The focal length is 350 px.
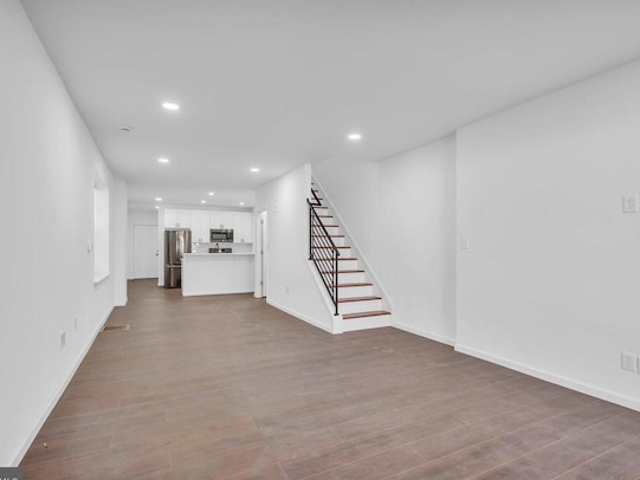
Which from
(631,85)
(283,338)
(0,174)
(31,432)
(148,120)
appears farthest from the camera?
(283,338)

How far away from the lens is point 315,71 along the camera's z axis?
2.69m

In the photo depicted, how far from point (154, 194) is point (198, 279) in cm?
251

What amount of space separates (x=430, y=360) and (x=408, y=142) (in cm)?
270

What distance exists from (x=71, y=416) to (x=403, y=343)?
3.38 meters

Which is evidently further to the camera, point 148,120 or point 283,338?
point 283,338

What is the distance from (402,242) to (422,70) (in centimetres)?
287

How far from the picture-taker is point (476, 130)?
380 cm

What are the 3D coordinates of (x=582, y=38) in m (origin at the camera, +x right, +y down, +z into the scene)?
(1.69, -1.30, 2.29)

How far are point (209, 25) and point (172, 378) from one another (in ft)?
9.34

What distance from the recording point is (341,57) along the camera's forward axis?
2.49m

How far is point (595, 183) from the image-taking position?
2.81 meters

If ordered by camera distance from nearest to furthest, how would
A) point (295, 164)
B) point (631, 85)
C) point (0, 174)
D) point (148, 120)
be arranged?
point (0, 174)
point (631, 85)
point (148, 120)
point (295, 164)

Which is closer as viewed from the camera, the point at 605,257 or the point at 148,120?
the point at 605,257

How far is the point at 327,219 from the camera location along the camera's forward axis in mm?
7229

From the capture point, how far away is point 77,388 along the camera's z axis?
117 inches

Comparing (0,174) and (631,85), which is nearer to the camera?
(0,174)

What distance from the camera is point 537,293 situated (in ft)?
10.5

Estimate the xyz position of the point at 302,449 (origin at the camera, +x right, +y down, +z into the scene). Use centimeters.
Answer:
(-10, 124, 208)

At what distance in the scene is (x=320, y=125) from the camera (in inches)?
154

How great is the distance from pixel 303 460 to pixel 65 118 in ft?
10.3

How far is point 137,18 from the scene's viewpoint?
204cm

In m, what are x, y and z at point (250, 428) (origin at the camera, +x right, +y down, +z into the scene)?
(-0.46, 1.24, 2.33)
